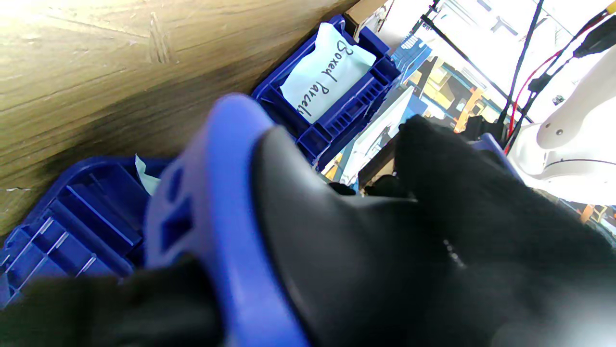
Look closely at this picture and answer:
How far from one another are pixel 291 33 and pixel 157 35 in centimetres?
20.3

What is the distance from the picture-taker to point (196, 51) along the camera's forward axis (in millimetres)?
261

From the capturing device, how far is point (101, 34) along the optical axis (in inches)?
7.12

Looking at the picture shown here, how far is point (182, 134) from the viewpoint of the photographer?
1.150 ft

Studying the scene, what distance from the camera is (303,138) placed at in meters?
0.384

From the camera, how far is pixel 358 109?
1.273 ft

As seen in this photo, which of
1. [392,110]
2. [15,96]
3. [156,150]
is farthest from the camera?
[392,110]

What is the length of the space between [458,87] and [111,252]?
1.263 m

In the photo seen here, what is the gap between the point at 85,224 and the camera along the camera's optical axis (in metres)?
0.203

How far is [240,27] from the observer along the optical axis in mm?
285

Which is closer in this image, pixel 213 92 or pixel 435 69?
pixel 213 92

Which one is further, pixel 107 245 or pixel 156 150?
pixel 156 150

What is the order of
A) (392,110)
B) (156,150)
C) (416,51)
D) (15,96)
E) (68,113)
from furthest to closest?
(416,51), (392,110), (156,150), (68,113), (15,96)

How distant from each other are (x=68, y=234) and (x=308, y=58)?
346 mm

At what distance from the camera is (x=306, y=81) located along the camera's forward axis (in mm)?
396

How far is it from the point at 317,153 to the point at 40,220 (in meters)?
0.292

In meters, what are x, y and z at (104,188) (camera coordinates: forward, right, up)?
(0.246, -0.196, -0.017)

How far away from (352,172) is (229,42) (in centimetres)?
49.8

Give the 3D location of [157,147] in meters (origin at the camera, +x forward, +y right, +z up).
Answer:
(0.331, -0.196, 0.029)

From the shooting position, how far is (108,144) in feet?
0.861

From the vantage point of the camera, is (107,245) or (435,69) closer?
(107,245)

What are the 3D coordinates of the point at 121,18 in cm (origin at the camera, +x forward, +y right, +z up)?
(18.3, -13.5, 10.7)

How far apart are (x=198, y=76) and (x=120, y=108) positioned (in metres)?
0.085
